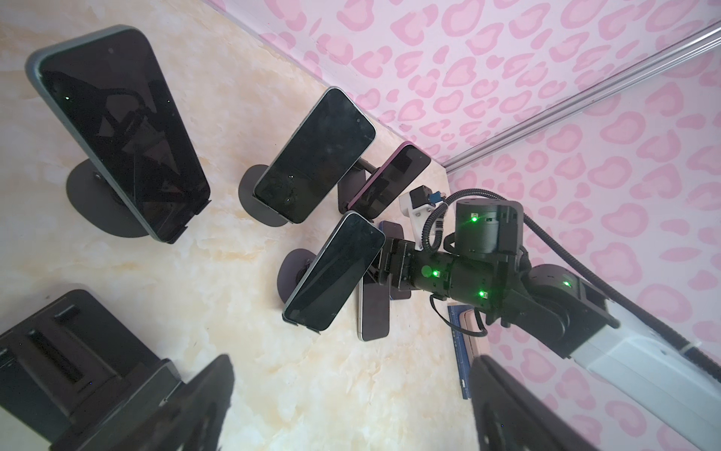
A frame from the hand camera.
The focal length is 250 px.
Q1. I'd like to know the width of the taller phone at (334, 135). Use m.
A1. Around 0.069 m

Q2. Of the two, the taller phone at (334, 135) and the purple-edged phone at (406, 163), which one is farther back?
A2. The purple-edged phone

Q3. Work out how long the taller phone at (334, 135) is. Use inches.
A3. Around 5.7 in

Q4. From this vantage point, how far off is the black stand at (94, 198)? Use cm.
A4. Around 23.0 cm

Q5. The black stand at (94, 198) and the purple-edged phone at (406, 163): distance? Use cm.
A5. Around 36.5 cm

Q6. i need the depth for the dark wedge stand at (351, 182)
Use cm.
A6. Around 47.6 cm

